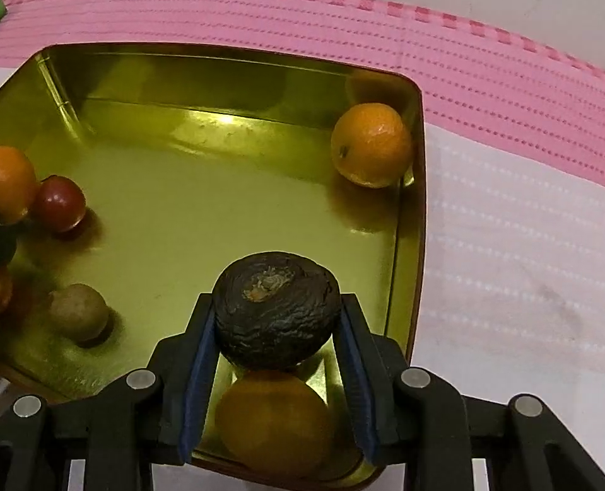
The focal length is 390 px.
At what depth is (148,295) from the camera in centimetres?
16.6

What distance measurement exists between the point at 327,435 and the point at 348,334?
0.04 meters

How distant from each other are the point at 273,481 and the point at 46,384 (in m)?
0.12

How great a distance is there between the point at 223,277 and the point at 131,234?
0.09 metres

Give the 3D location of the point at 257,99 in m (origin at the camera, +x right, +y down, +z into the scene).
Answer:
(-0.025, -0.080, 0.204)

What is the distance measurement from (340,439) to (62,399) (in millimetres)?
116

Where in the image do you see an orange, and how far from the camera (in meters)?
(274,421), 0.111 meters

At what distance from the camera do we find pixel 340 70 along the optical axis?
175 millimetres

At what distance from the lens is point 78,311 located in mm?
137

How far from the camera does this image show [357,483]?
91mm

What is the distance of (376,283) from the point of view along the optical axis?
0.17 metres

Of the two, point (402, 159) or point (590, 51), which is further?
point (590, 51)

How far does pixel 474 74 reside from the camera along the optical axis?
254 mm

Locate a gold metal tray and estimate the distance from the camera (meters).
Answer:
[217, 132], 0.213 meters

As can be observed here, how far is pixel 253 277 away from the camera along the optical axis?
0.373 feet

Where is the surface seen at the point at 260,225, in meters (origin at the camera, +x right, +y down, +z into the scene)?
(-0.020, -0.009, 0.187)

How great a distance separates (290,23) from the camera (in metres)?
0.28

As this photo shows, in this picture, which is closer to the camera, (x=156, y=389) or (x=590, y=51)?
(x=156, y=389)

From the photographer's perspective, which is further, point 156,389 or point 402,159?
point 402,159
